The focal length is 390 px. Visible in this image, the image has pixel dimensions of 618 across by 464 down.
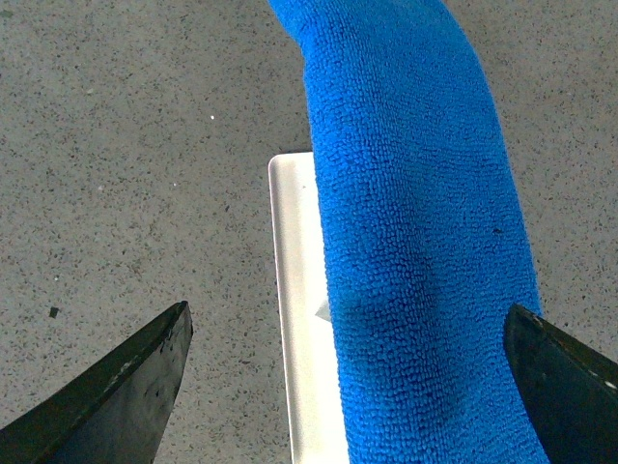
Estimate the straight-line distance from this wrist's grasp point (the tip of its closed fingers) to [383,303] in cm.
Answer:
2.2

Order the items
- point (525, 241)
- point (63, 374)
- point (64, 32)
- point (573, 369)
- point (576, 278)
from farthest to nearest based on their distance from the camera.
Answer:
1. point (64, 32)
2. point (576, 278)
3. point (63, 374)
4. point (525, 241)
5. point (573, 369)

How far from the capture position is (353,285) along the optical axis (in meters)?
0.121

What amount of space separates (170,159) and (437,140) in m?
0.217

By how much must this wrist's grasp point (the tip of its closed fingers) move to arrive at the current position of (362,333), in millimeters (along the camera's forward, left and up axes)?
(16, -8, -8)

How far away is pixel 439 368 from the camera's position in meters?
0.118

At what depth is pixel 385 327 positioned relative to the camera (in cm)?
11.6

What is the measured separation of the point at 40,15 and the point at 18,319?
25.3 cm

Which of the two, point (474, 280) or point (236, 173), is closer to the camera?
point (474, 280)

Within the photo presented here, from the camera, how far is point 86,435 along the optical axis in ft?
0.198

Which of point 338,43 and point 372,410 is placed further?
point 338,43

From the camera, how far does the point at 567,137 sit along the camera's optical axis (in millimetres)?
315

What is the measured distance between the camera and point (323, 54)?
0.142 metres

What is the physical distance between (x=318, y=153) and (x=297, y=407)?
0.617ft

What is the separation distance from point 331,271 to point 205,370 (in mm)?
178

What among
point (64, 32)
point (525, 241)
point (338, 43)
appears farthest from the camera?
point (64, 32)

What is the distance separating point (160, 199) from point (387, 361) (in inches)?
9.16

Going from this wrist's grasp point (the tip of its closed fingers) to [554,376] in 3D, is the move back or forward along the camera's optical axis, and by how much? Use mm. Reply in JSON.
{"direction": "back", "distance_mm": 20}

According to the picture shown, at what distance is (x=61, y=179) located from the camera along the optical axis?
293 millimetres

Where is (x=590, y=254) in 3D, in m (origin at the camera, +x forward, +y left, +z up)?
(0.294, -0.217, -0.013)

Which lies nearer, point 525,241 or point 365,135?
point 365,135

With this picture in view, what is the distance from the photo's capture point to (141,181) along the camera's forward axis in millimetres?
294

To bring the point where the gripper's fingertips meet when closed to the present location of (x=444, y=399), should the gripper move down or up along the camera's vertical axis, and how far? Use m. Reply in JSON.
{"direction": "down", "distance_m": 0.027}

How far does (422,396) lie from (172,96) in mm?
294

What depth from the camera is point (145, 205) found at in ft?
0.952

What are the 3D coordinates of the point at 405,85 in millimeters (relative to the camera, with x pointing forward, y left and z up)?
(150, -38, 59)

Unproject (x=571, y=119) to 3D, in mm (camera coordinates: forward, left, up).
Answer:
(319, -219, 99)
